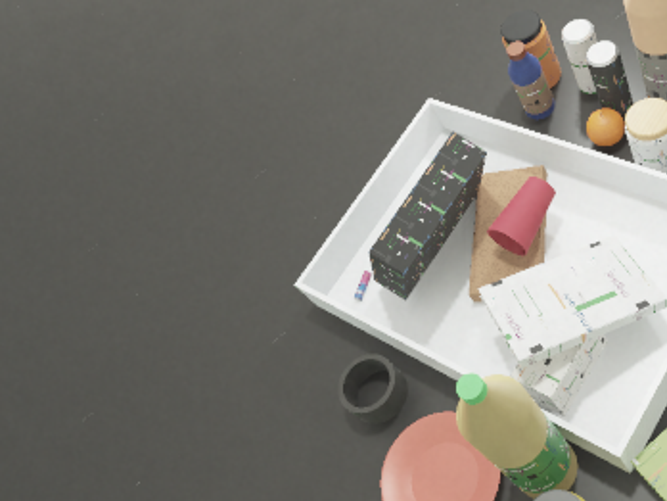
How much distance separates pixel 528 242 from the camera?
1.207m

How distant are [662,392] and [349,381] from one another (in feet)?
1.551

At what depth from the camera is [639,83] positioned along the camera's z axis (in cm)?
133.9

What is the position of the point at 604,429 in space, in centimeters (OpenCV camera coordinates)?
(36.5, 24.3, 108.0)

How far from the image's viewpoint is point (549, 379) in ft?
3.529

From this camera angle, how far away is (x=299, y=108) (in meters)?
1.700

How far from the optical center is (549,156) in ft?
4.330

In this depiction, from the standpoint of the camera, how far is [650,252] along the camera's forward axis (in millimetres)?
1174

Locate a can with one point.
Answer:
(608, 77)

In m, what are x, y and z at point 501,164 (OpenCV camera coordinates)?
(0.285, -0.147, 1.389)

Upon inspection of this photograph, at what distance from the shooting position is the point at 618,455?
0.984 metres

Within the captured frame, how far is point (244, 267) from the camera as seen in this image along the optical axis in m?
1.549

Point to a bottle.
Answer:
[514, 434]

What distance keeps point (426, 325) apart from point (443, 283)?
7.6 cm

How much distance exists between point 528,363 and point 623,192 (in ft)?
1.196
